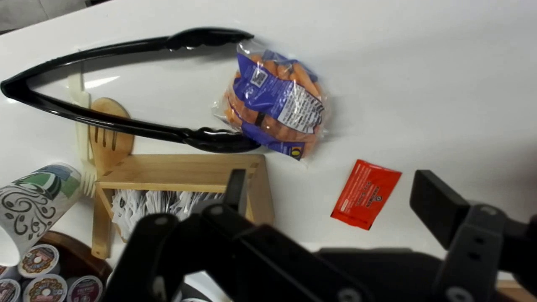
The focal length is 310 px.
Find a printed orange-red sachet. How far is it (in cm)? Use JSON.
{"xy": [367, 194], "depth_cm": 32.1}
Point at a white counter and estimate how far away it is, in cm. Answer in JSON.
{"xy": [440, 84], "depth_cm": 25.5}
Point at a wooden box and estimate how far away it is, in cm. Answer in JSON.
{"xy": [180, 166], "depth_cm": 33.4}
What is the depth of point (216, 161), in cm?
33.2
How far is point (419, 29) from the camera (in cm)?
24.0
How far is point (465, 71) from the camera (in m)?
0.25
